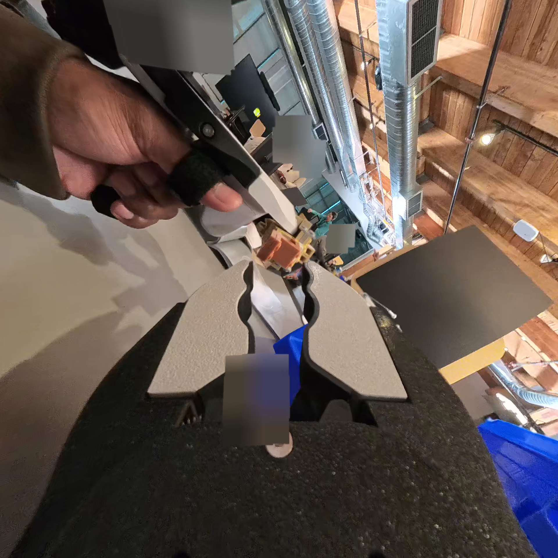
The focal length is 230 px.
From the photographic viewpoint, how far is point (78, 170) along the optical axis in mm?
149

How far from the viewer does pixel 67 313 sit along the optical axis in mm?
139

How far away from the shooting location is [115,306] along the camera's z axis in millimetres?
168

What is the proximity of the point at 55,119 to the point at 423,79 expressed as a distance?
4.297m

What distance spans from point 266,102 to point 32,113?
5934 millimetres

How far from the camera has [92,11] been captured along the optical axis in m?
0.121

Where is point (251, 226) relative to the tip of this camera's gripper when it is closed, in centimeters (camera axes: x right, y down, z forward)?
(-6.2, -11.2, 39.0)

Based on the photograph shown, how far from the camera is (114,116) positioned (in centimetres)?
12.4

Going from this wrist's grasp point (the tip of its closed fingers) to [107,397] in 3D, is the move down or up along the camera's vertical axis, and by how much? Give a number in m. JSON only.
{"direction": "down", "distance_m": 0.039}

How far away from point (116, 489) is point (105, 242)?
20.1cm

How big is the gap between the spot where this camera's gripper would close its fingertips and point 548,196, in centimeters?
427.8

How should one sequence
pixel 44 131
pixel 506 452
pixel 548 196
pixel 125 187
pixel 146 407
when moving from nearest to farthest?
pixel 146 407
pixel 44 131
pixel 125 187
pixel 506 452
pixel 548 196

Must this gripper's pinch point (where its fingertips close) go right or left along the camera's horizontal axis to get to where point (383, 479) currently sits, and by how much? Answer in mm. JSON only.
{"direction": "right", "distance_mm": 21}

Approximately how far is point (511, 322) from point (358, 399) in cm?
75.0

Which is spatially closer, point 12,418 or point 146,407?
point 146,407

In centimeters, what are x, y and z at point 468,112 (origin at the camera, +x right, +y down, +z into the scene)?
(249.0, -218.8, 307.9)

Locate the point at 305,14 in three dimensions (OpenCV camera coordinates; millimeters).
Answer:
(443, -4511, 3987)

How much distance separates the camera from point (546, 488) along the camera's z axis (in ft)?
0.783

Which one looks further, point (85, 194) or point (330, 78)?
point (330, 78)

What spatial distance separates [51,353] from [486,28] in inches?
158.23

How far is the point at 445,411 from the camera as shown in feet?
0.198

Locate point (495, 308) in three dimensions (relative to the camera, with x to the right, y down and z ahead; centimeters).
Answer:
(54.4, 7.4, 59.0)

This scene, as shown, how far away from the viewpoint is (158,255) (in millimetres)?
242

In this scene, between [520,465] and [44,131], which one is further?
[520,465]

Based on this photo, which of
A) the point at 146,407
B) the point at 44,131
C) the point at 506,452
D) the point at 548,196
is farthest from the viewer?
the point at 548,196

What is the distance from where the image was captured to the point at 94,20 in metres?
0.123
